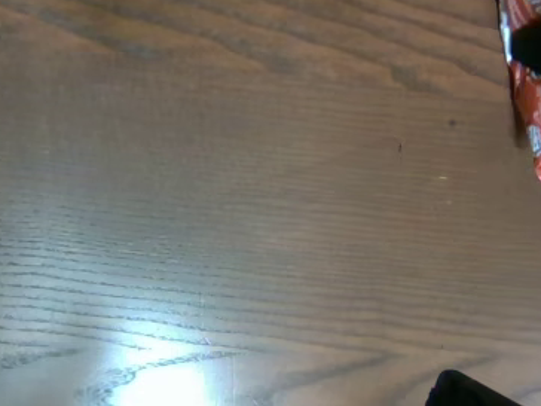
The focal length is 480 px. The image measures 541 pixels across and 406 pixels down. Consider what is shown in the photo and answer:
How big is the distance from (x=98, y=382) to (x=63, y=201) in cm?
12.3

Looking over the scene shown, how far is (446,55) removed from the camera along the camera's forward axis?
32.3 centimetres

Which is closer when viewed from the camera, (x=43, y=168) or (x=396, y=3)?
(x=43, y=168)

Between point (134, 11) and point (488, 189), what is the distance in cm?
25.6

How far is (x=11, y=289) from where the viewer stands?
27.1 centimetres

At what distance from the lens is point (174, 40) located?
0.274m

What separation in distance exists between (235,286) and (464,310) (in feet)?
0.556

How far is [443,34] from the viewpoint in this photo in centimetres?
32.0

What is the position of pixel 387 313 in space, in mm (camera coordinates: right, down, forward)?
(79, 77, 348)

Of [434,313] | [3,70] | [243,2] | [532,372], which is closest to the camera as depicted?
[3,70]

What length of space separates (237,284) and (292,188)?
0.071 m

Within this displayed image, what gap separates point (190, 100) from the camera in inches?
11.13

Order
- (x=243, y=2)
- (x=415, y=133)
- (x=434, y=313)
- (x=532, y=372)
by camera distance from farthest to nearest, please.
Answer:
(x=532, y=372) → (x=434, y=313) → (x=415, y=133) → (x=243, y=2)

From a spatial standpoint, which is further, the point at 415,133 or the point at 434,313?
the point at 434,313

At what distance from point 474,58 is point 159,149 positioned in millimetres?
206

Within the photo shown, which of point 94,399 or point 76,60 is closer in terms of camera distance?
point 76,60

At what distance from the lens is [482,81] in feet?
1.095

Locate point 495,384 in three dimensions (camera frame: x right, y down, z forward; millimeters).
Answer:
(167, 137, 386)

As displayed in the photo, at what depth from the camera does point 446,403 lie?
93 millimetres

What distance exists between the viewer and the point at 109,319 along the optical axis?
0.293 meters

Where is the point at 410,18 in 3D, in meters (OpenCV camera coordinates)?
(0.083, -0.111, 0.312)

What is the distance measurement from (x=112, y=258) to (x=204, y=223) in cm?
6.1

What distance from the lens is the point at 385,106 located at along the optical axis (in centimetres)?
31.8
